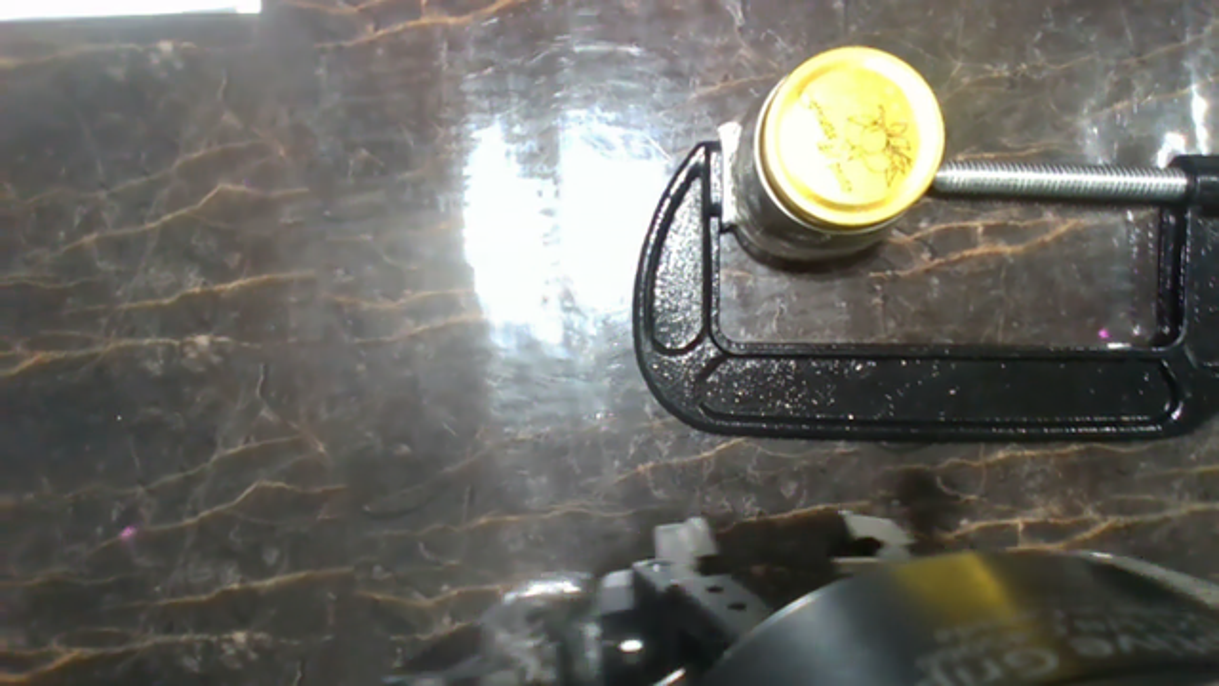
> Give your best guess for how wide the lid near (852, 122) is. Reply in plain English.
The true width of the lid near (852, 122) is 7.1 centimeters.
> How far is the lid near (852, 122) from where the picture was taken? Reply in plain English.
Along the camera's viewing axis, the lid near (852, 122) is 33.8 centimeters out.
